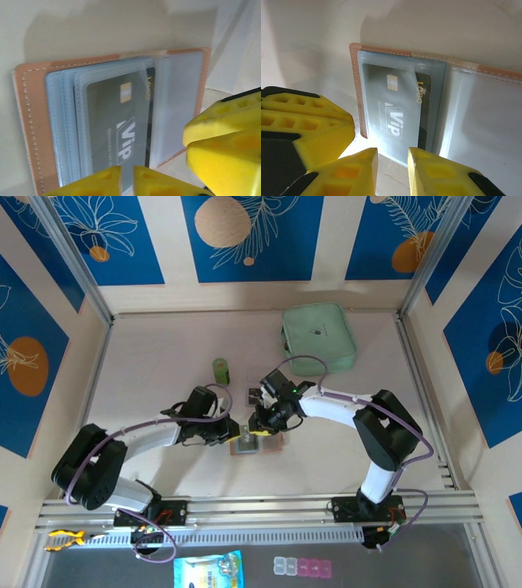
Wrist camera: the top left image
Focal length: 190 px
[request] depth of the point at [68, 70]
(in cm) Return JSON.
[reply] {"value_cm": 8.7}
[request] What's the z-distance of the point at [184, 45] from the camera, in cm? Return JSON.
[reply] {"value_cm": 16.6}
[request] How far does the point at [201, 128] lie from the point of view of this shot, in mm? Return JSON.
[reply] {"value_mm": 120}
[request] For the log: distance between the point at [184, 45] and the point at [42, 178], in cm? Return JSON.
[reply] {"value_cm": 14.4}
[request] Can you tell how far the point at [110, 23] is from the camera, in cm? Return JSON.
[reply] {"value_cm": 10.8}
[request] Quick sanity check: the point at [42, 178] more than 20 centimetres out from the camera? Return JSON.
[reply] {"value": false}
